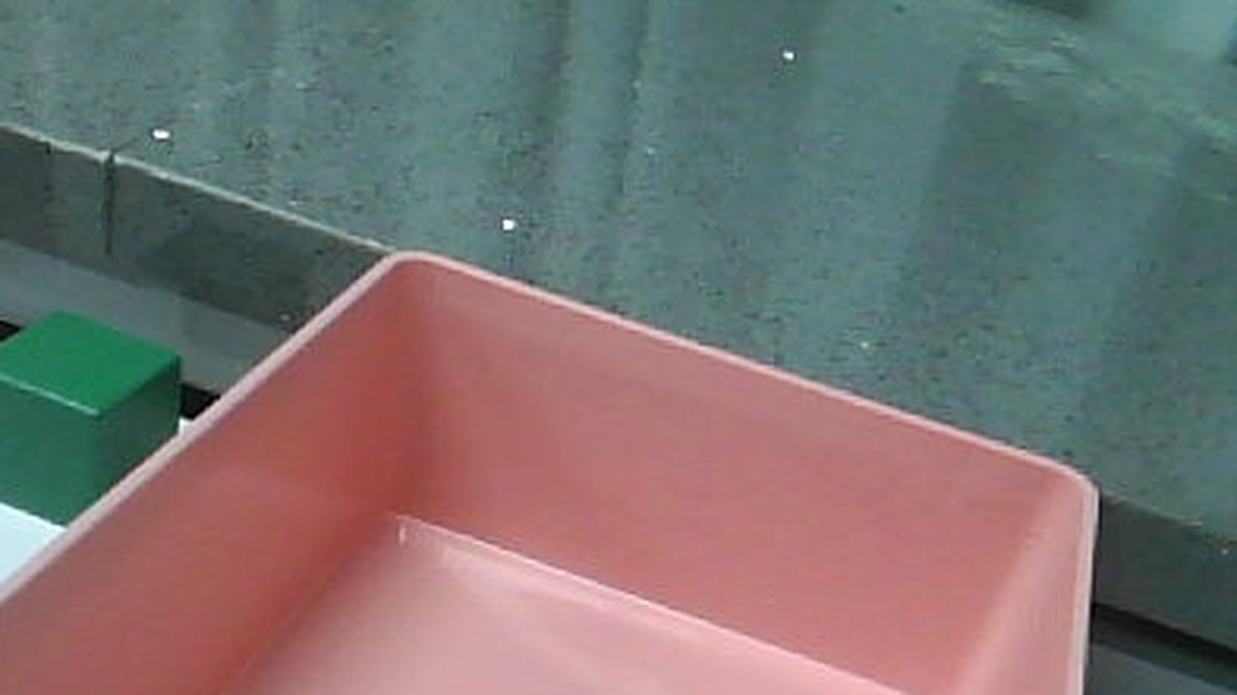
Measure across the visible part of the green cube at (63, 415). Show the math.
Actual span ≈ 6.6 cm
Opposite edges: (29, 512), (96, 326)
Span in pixels = √((96 − 29)² + (512 − 326)²) = 198 px
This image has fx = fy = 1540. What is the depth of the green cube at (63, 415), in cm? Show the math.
Distance = focal length × actual span / span in pixels = 1540 × 6.6 / 198 = 51.3 cm
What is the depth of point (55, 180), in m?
0.53
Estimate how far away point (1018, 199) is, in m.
0.70
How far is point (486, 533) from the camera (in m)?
0.54
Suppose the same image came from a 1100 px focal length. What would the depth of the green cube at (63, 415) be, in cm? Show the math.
Distance = focal length × actual span / span in pixels = 1100 × 6.6 / 198 = 36.7 cm
